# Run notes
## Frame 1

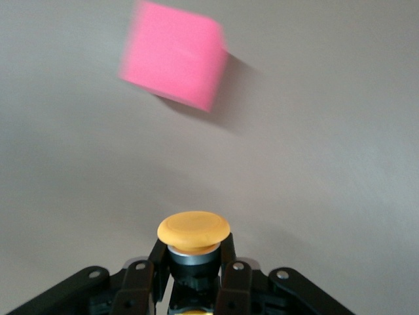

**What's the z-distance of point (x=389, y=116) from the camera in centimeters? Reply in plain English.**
Its depth is about 21.3 cm.

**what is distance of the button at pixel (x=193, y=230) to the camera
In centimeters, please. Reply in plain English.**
About 13.0 cm.

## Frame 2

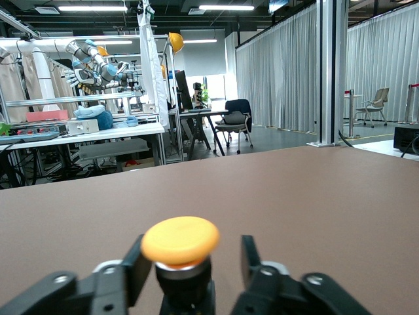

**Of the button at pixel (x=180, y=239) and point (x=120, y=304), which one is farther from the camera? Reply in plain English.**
The button at pixel (x=180, y=239), I'd say.

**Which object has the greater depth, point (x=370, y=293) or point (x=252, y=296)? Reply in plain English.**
Point (x=370, y=293) is farther.

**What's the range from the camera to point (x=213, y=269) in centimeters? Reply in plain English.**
It's about 21.7 cm away.

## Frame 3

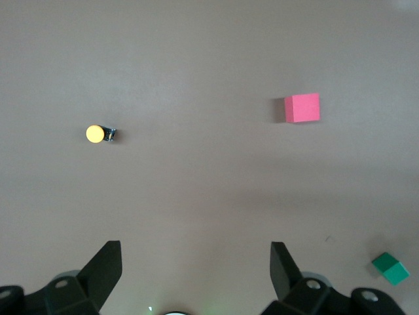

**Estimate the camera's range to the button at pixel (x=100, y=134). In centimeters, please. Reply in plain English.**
The camera is 54.9 cm from the button at pixel (x=100, y=134).

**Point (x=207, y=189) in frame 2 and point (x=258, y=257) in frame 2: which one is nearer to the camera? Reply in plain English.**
Point (x=258, y=257) in frame 2 is closest.

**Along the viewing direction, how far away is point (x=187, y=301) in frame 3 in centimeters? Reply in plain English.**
Somewhere near 70.1 cm.

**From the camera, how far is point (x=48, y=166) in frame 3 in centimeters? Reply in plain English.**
64.1 cm, roughly.

